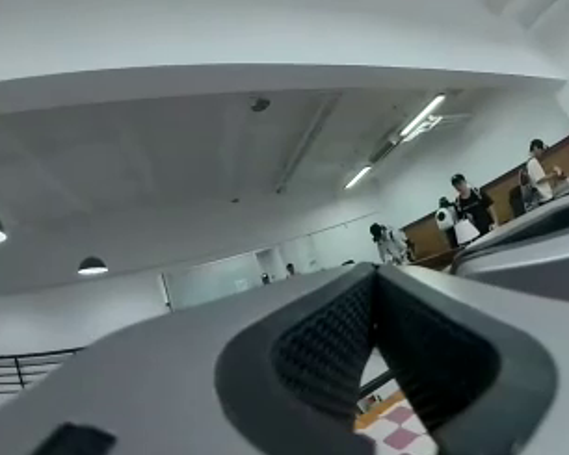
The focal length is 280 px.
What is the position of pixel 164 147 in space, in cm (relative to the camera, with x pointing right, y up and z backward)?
(-164.4, 97.8, -375.9)

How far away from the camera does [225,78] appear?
118.3cm

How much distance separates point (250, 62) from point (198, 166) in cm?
349.8

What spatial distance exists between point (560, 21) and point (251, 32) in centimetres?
438.5

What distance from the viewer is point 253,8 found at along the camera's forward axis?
4.155ft

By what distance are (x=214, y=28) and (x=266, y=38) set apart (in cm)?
26.4

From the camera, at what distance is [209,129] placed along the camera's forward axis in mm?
3595

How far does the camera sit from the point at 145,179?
14.449 feet

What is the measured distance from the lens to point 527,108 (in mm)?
3204

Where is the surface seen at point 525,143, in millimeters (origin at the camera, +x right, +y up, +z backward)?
(3996, 1159, -3497)

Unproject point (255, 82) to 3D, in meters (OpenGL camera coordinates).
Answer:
(-0.168, 0.680, -1.268)

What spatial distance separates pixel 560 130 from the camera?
287.0cm

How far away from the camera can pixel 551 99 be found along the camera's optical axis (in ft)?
9.095

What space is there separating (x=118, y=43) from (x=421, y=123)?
14.817ft

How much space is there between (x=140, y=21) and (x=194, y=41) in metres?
0.302

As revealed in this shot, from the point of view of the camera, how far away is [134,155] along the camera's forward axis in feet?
12.245

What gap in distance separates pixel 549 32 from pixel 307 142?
417.8 centimetres

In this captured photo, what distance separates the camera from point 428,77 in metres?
1.628
